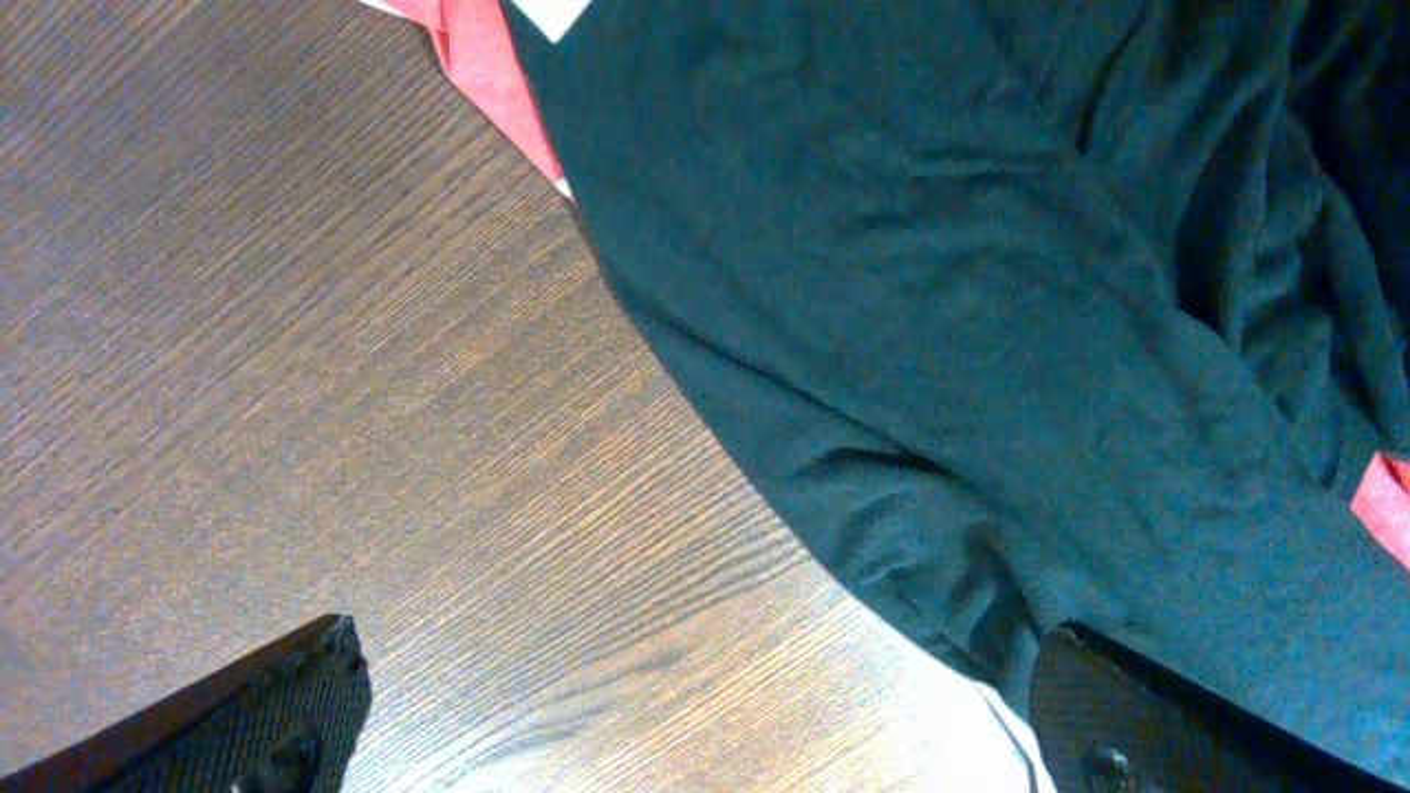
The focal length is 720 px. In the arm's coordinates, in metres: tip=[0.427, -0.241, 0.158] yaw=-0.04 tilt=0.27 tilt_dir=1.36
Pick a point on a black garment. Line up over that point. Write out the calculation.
Black garment: pixel (972, 219)
Where the gripper would land: (678, 417)
Offset right in the picture ≈ 0.099 m
Offset up in the picture ≈ 0.070 m
Picture right, in the arm's axes = (cos(yaw), sin(yaw)) = (cos(-0.04), sin(-0.04)) = (0.999, -0.040)
Picture up, in the arm's axes = (-sin(yaw), cos(yaw)) = (0.040, 0.999)
Move = offset right * picture right + offset up * picture up = 0.099 * (0.999, -0.040) + 0.070 * (0.040, 0.999) = (0.102, 0.066) m
New position = tip + move = (0.427, -0.241) + (0.102, 0.066) = (0.529, -0.175) m
Length of the move = sqrt(0.102^2 + 0.066^2) = 0.121 m
Lined up to begin with (within 0.02 m)? 0.121 >= 0.02, so no
